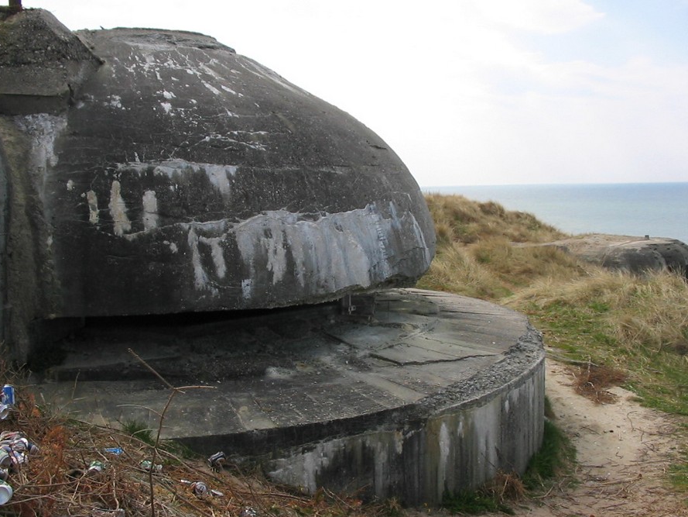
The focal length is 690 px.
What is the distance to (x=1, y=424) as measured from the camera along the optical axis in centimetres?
232

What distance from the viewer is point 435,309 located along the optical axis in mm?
5290

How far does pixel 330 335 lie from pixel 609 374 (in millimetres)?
3035

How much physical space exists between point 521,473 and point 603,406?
169cm

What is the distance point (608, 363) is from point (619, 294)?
2.05 m

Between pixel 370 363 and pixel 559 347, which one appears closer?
pixel 370 363

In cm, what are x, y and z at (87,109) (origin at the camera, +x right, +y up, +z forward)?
(-127, 74, 338)

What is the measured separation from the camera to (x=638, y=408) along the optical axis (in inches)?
213

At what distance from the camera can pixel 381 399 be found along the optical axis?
11.0ft

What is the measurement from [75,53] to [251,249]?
1353 millimetres

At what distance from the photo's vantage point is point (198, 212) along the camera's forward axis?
3307mm

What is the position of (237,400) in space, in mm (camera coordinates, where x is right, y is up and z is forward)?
(-508, -673, 3251)

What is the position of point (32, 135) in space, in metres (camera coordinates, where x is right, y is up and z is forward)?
(-1.49, 0.59, 3.26)

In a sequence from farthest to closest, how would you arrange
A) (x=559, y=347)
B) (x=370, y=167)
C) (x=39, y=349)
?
(x=559, y=347) > (x=370, y=167) > (x=39, y=349)

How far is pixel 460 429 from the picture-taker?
3515 mm

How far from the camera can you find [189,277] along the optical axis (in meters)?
3.26

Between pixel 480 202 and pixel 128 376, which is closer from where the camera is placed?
pixel 128 376

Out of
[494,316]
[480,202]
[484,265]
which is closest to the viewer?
[494,316]

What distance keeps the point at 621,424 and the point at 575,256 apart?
704cm

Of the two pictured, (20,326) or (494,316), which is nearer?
(20,326)

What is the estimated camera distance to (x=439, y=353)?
4171 mm

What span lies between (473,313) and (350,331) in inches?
53.0

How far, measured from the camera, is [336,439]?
10.2ft
